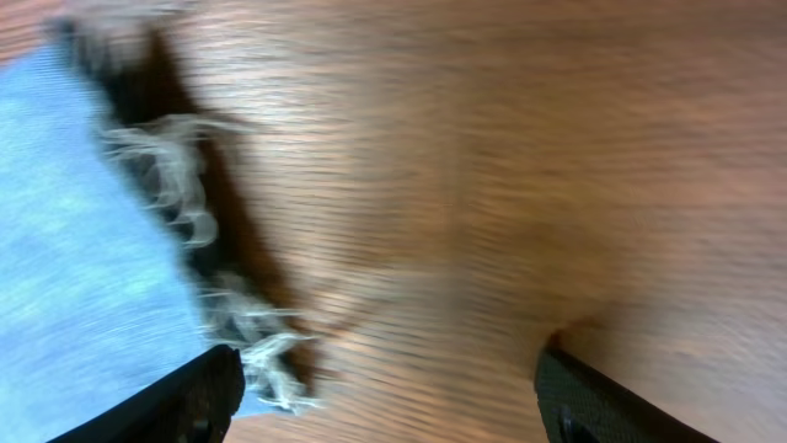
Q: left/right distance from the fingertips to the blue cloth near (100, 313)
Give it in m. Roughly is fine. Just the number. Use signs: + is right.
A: -0.10
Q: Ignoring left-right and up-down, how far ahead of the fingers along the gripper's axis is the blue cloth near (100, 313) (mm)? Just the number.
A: 40
